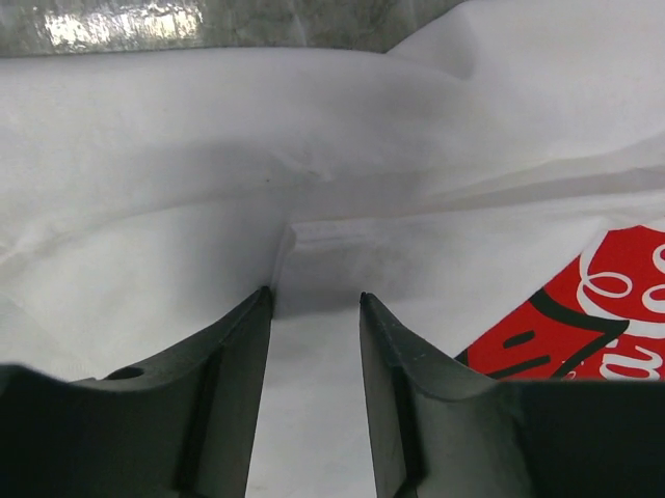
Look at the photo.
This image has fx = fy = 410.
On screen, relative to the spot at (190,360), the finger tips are higher.
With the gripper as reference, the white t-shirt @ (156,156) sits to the left.
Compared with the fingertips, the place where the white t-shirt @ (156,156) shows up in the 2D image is higher.
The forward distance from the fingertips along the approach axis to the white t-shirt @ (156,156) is 0.007 meters.
